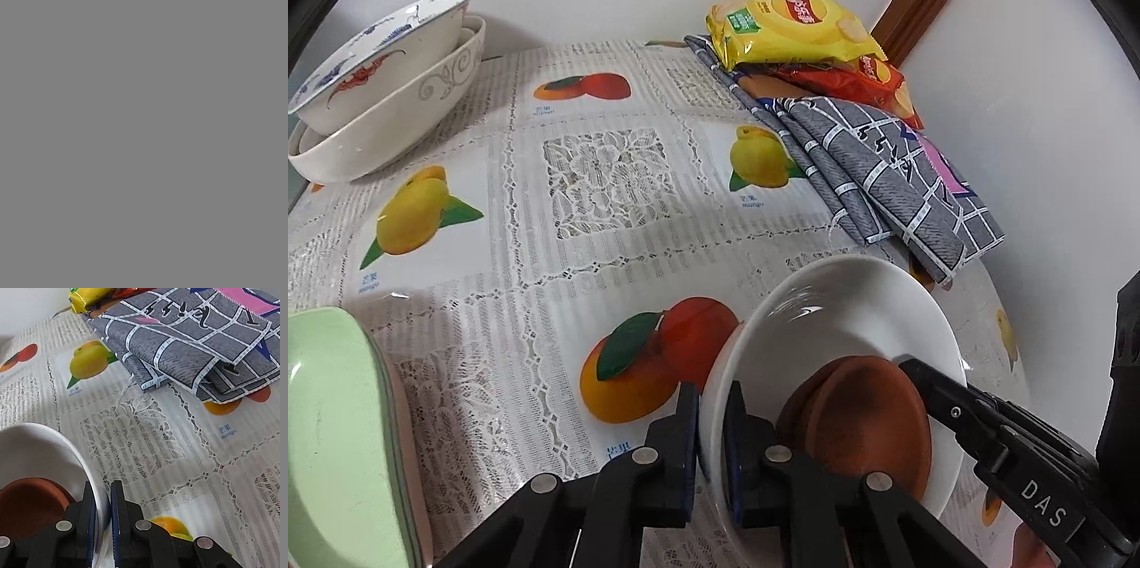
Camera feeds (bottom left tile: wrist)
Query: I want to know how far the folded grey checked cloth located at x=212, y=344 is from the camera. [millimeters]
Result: About 177 millimeters
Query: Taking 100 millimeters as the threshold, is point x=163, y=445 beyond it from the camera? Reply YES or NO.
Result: YES
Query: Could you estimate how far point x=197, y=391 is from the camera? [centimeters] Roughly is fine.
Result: About 15 centimeters
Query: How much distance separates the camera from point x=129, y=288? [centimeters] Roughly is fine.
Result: About 28 centimeters
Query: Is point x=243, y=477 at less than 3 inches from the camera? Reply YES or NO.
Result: NO
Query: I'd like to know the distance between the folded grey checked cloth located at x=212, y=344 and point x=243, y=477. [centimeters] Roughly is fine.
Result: About 12 centimeters
